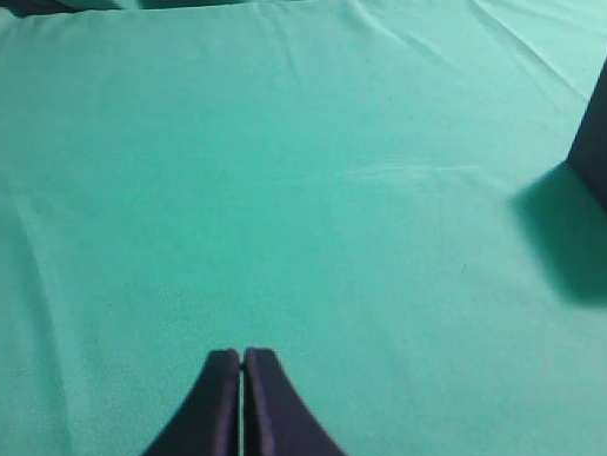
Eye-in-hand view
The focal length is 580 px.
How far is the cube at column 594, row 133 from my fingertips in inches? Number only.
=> 13.2
